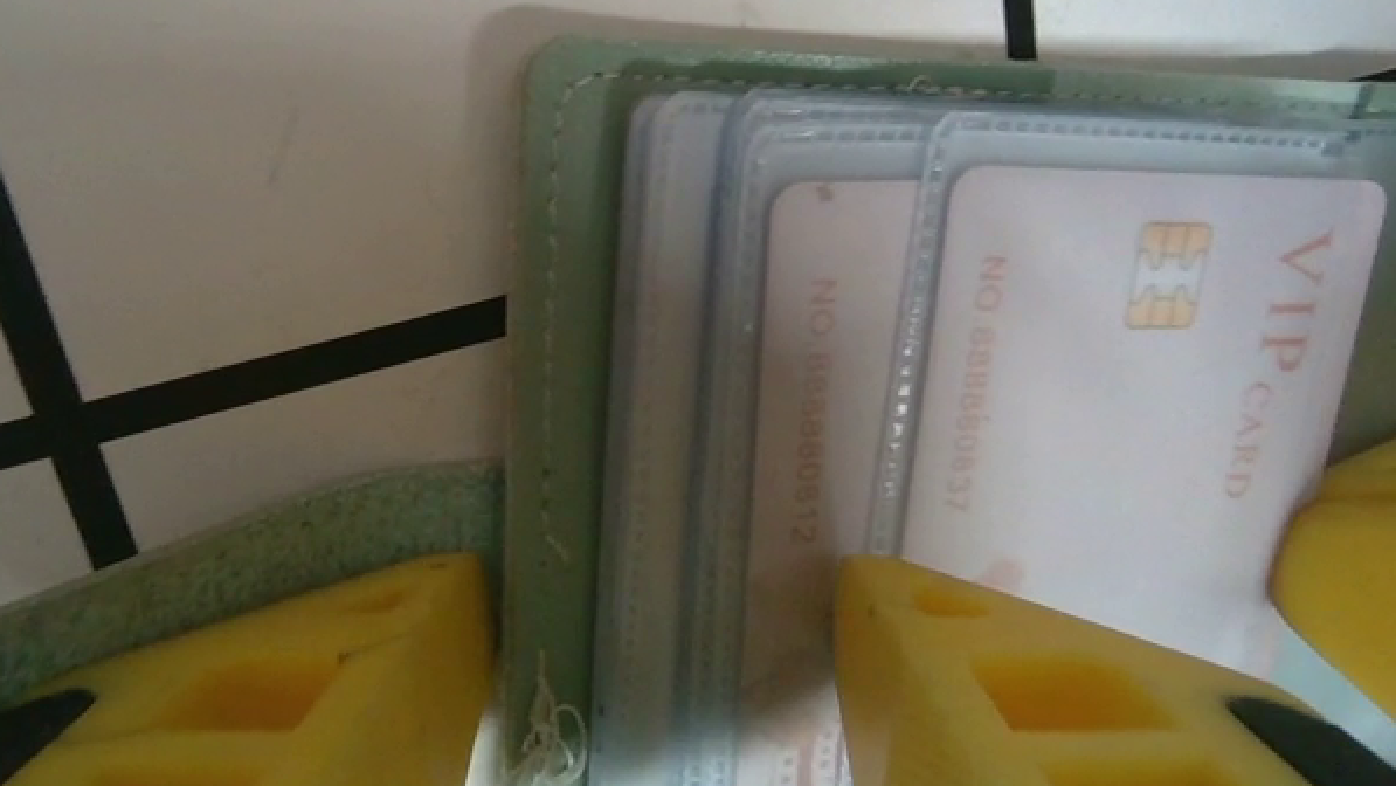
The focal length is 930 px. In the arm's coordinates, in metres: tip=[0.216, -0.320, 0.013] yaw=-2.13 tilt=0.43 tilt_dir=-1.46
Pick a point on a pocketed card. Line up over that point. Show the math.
Pocketed card: at (803, 490)
Going straight down, the gripper lands at: (657, 597)
Offset right in the image ≈ 0.013 m
Offset up in the image ≈ 0.012 m
Image right, in the arm's axes = (cos(yaw), sin(yaw)) = (cos(-2.13), sin(-2.13)) = (-0.531, -0.848)
Image up, in the arm's axes = (-sin(yaw), cos(yaw)) = (0.848, -0.531)
Move = offset right * image right + offset up * image up = 0.013 * (-0.531, -0.848) + 0.012 * (0.848, -0.531) = (0.003, -0.017) m
Target = tip + move = (0.216, -0.320) + (0.003, -0.017) = (0.219, -0.337) m
Distance to move = sqrt(0.003^2 + (-0.017)^2) = 0.017 m
Already lined up (within 0.02 m)? 0.017 < 0.02, so yes
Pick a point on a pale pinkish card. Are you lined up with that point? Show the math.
Pale pinkish card: at (1139, 370)
Going straight down, the gripper lands at: (657, 597)
Offset right in the image ≈ 0.051 m
Offset up in the image ≈ 0.020 m
Image right, in the arm's axes = (cos(yaw), sin(yaw)) = (cos(-2.13), sin(-2.13)) = (-0.531, -0.848)
Image up, in the arm's axes = (-sin(yaw), cos(yaw)) = (0.848, -0.531)
Move = offset right * image right + offset up * image up = 0.051 * (-0.531, -0.848) + 0.020 * (0.848, -0.531) = (-0.010, -0.054) m
Target = tip + move = (0.216, -0.320) + (-0.010, -0.054) = (0.206, -0.374) m
Distance to move = sqrt((-0.010)^2 + (-0.054)^2) = 0.055 m
Lined up (within 0.02 m)? 0.055 >= 0.02, so no
